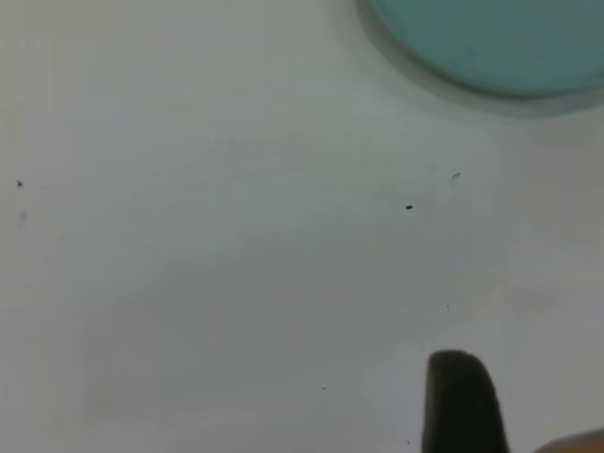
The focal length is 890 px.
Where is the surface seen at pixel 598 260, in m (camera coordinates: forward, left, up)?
(0.453, -0.151, -0.017)

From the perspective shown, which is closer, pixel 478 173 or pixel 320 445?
pixel 320 445

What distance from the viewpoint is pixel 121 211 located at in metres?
0.477

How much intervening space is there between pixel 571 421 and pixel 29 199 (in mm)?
299

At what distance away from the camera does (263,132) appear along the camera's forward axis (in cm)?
49.4

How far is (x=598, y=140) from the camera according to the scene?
18.99 inches

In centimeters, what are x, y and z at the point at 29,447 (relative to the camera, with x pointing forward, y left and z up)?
(42.6, 12.8, -10.5)

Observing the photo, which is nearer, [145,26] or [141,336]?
[141,336]

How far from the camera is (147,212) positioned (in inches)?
18.75

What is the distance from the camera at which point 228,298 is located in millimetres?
453

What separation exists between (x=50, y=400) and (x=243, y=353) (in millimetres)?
95

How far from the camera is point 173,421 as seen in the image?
0.428 m

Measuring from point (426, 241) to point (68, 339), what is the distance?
188mm

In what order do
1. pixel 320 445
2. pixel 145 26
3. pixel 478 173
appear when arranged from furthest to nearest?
pixel 145 26, pixel 478 173, pixel 320 445

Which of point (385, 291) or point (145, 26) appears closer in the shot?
point (385, 291)

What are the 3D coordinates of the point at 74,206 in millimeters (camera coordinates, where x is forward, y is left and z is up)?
(480, 122, 11)

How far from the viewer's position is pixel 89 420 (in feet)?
1.412

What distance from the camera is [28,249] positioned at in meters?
0.470

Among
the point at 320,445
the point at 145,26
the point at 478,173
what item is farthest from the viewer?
the point at 145,26

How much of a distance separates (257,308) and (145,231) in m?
0.075

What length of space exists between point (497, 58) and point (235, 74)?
15.0 centimetres

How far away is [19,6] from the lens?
1.770 feet

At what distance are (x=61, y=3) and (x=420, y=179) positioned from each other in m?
0.243
